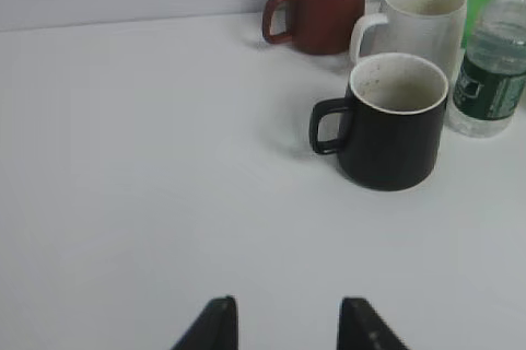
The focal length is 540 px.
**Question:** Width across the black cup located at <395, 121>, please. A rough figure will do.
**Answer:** 11 cm.

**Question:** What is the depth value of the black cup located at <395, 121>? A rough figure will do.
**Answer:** 42 cm.

